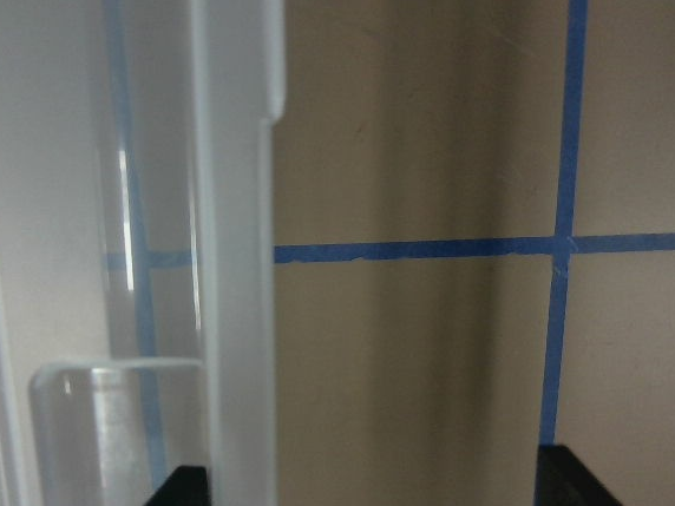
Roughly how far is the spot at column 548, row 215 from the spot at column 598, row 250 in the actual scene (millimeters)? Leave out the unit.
38
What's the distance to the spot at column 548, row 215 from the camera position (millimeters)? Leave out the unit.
309
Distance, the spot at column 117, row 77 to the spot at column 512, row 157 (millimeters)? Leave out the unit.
211
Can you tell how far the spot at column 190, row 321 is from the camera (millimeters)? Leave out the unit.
307
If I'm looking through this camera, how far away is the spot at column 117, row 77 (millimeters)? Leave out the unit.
276
